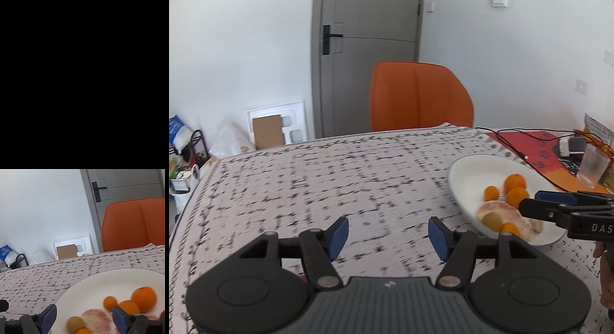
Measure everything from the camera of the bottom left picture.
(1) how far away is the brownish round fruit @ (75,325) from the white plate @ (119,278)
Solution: 13.1 cm
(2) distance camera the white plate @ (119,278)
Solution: 28.0 cm
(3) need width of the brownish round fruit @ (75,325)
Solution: 2.7 cm
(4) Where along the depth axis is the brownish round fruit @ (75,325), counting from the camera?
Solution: 19.8 cm
